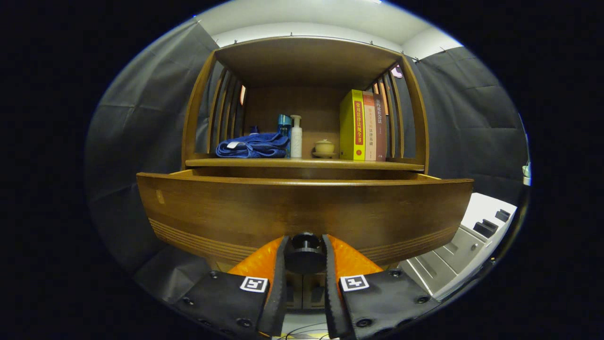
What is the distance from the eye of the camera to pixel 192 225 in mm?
153

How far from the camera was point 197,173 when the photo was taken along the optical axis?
0.29 meters

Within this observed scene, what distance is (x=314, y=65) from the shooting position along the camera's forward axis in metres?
0.42

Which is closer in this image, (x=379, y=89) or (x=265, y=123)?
(x=379, y=89)

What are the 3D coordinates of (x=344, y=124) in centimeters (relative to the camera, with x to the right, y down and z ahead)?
(15.1, -23.7, 57.0)

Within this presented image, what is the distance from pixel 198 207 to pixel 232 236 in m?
0.06

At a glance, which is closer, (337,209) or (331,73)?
(337,209)

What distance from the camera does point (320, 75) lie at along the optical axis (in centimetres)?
49.7

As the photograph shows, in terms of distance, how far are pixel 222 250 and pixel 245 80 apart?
690mm

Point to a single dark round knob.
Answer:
(305, 252)

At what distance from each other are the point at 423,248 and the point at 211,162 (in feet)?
1.41

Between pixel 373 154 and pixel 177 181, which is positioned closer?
pixel 177 181

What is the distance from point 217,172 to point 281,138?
244 millimetres

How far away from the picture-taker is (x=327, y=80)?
53.2 cm

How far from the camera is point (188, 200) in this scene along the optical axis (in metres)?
0.15

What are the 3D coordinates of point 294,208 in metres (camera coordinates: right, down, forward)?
(-0.011, 0.036, 0.148)

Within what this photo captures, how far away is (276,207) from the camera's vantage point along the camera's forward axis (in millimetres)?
148

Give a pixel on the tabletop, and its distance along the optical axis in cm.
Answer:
(302, 163), 28.1 cm

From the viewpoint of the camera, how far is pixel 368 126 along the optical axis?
464mm

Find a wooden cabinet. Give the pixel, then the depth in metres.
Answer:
(307, 61), 0.389 metres
